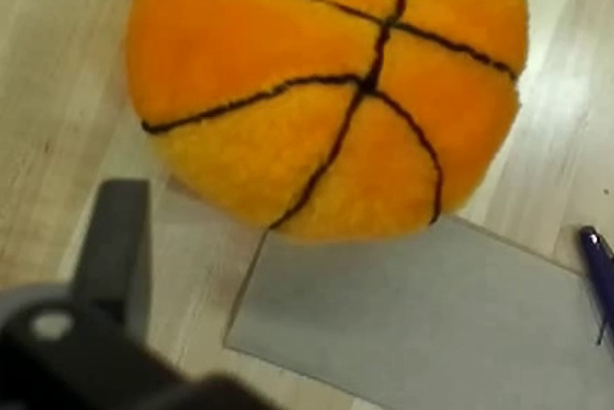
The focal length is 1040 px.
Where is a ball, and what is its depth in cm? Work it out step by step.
Position in the image: (326, 20)
Endpoints: (125, 40), (526, 40)
Span in the image = 526 - 125 = 401 px
Physical span ≈ 13.1 cm
Distance from the camera = focal length · physical span / span in the image = 1040 · 13.1 / 401 = 34.0 cm
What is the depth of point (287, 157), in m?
0.31
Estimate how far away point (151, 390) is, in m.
0.10
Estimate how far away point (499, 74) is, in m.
0.33
